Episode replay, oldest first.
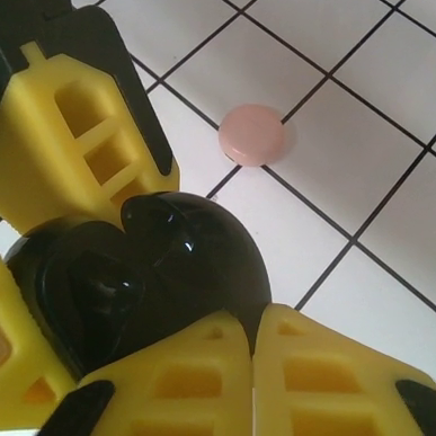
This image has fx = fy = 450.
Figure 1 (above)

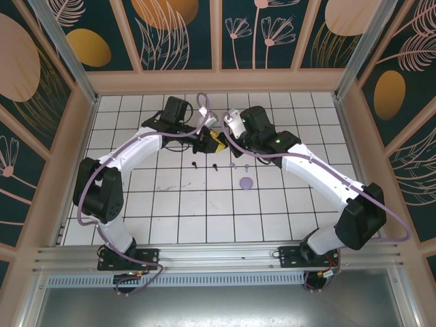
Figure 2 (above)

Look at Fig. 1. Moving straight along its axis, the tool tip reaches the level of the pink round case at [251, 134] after 241 mm.
